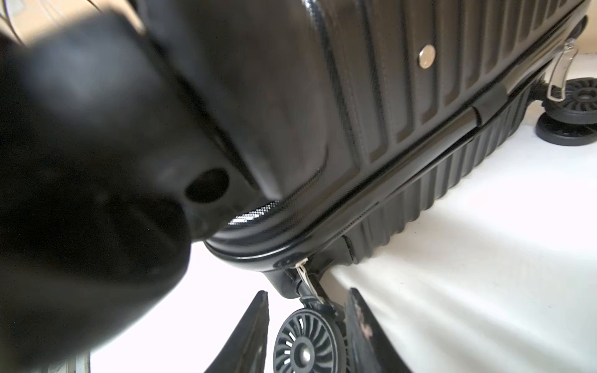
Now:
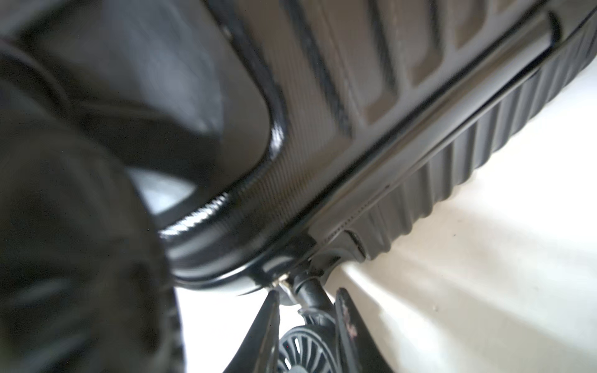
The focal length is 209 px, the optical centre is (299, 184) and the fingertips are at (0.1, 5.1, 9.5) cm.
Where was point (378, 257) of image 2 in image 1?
[362, 262]
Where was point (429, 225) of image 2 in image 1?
[402, 238]
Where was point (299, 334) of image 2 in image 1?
[303, 314]
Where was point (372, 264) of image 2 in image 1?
[356, 267]
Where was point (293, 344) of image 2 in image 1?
[298, 322]
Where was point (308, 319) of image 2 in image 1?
[308, 305]
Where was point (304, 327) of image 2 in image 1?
[307, 308]
